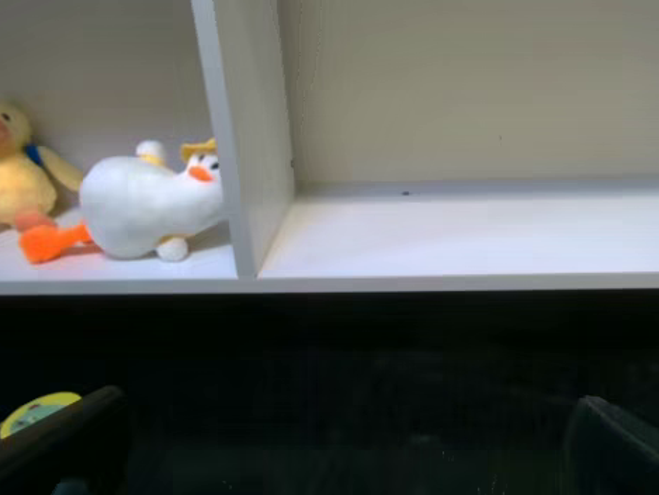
lateral move to align with the white duck at (151,206):
left by 14.4 centimeters
the yellow plush duck at (10,189) lateral offset:
left by 30.3 centimeters
